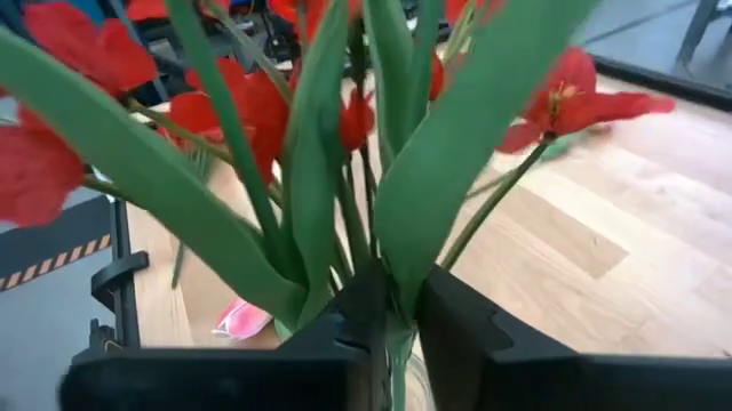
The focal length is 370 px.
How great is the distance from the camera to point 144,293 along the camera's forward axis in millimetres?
379

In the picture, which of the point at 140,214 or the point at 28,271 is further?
the point at 28,271

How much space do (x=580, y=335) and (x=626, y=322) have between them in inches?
1.53

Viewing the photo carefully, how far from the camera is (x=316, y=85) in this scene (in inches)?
3.49

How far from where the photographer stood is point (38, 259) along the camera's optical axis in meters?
1.626

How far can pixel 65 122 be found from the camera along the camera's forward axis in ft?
0.234

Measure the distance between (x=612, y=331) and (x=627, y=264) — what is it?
0.249 feet

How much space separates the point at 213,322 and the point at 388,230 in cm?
30.9

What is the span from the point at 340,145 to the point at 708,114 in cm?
59.8

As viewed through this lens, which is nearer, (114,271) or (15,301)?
(114,271)

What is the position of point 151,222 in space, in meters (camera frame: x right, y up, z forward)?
(-0.276, -0.018, 0.469)

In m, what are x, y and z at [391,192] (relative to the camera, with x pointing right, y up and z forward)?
(0.006, 0.004, 0.087)

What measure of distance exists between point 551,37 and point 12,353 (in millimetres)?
1823

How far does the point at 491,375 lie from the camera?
0.057 metres

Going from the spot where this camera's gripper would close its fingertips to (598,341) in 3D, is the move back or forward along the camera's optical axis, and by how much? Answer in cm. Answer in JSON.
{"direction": "forward", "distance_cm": 17.3}

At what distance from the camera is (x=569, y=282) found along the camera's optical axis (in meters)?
0.323

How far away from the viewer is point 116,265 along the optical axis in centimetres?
40.6

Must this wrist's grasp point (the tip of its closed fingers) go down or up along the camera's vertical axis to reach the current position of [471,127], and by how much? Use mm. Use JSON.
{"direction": "up", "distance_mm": 35}

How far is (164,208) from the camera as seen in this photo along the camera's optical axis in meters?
0.081

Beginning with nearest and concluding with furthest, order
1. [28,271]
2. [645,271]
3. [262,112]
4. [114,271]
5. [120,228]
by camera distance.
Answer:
[262,112] → [645,271] → [114,271] → [120,228] → [28,271]

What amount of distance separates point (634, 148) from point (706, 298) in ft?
0.708

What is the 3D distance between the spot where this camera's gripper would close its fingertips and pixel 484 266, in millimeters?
263

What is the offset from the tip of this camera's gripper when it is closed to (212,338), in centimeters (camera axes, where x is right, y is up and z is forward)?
(-15.0, -9.9, 22.1)

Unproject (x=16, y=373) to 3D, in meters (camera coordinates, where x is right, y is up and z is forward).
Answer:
(-1.147, -0.543, 1.201)

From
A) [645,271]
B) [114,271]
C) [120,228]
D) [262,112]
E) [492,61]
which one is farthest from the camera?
[120,228]

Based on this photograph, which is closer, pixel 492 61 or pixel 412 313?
pixel 492 61

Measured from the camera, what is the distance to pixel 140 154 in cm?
7.6
